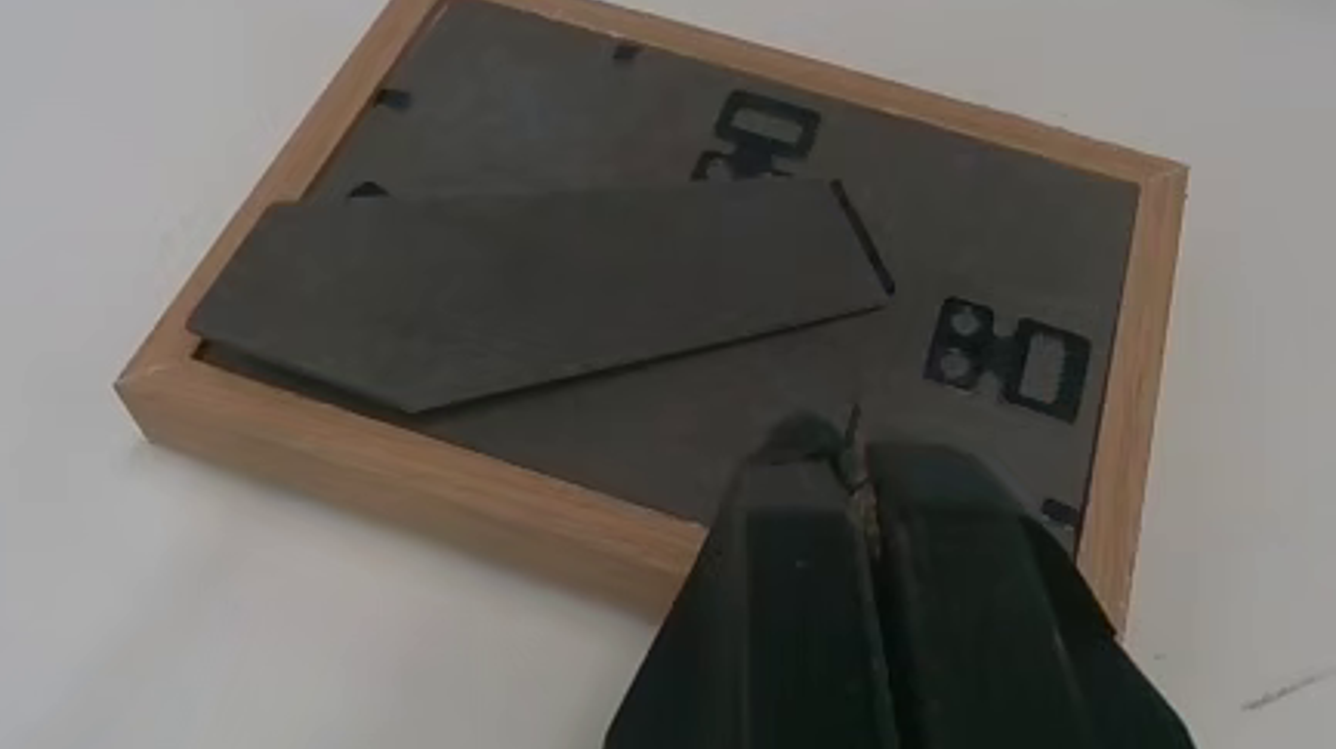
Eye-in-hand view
(1) If I'm looking through this camera, how far away is the fold-out stand in mm? A rough figure will do. Just the number.
Solution: 175
(2) How long do you think the fold-out stand is in mm? A rough figure will do. Just the number.
Solution: 99
